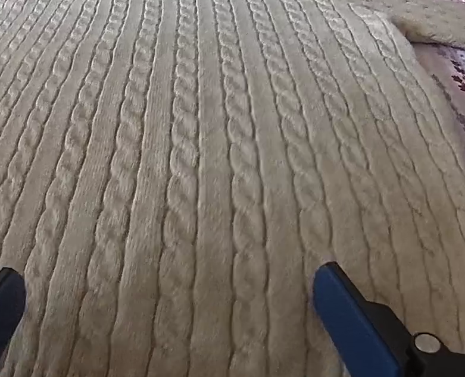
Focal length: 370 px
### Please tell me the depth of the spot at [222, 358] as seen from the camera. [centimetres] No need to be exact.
10 centimeters.

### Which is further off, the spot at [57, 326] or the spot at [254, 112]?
The spot at [254, 112].

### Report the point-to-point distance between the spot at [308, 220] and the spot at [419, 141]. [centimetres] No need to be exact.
8 centimeters.

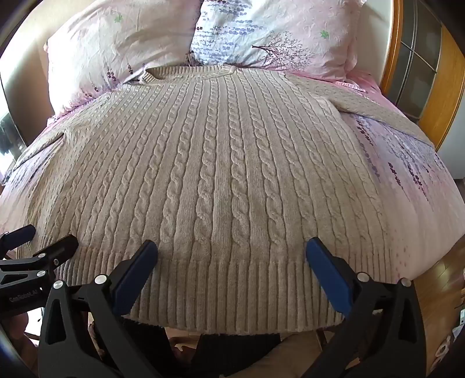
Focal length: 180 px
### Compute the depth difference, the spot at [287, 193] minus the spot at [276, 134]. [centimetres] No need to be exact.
-5 centimeters.

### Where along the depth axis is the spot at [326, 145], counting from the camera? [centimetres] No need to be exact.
16 centimeters.

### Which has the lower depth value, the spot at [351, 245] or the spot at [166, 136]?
The spot at [351, 245].

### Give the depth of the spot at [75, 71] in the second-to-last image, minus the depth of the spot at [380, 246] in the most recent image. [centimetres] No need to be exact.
10 centimeters.

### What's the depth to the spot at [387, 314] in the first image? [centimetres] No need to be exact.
8 centimeters.

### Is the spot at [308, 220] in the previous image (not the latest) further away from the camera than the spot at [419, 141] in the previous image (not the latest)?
No.

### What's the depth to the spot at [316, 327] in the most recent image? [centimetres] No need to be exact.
7 centimeters.

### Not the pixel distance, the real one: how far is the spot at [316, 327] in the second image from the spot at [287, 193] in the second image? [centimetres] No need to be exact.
9 centimeters.

